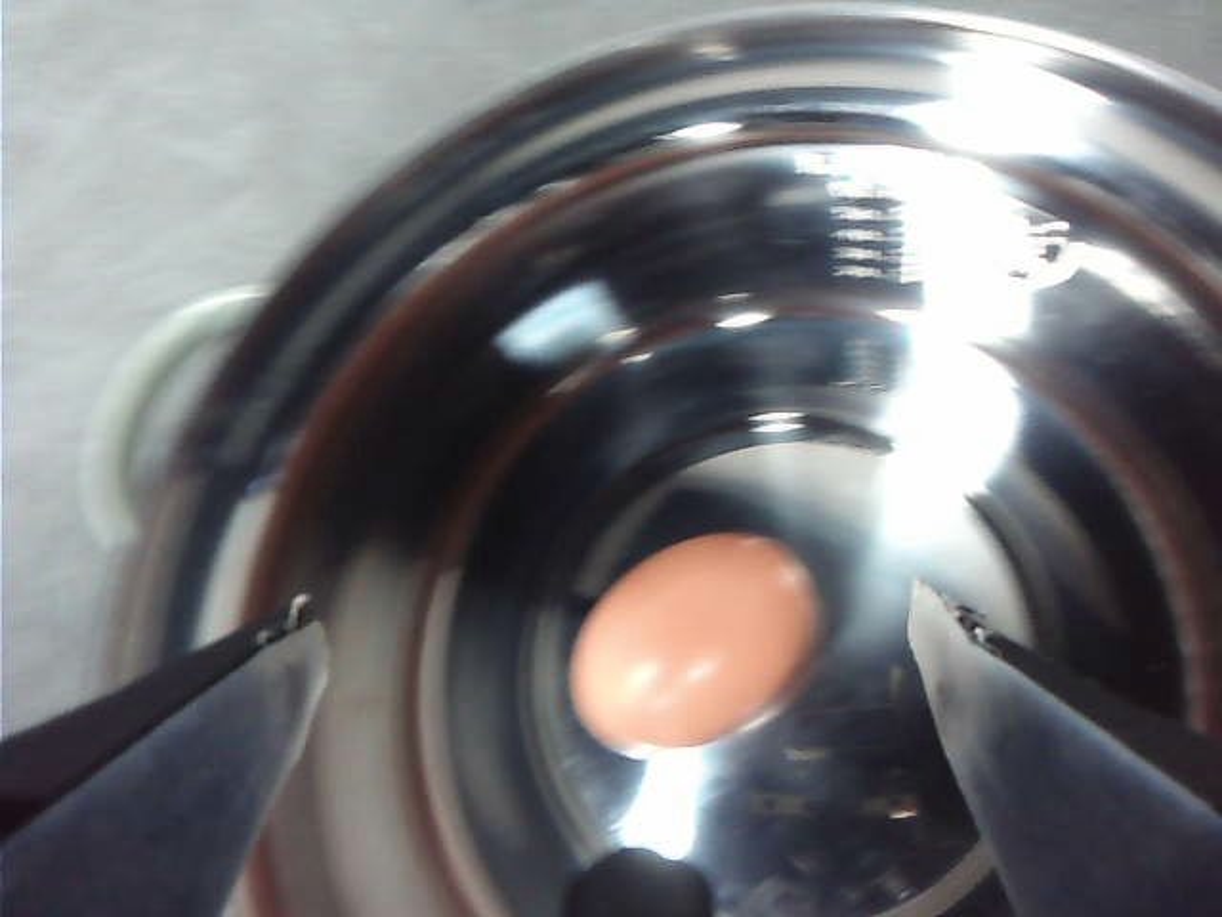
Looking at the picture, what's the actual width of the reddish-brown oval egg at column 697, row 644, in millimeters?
About 42 millimeters.

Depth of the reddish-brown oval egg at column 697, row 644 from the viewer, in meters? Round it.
0.19 meters.

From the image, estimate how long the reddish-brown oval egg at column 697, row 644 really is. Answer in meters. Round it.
It's 0.06 meters long.

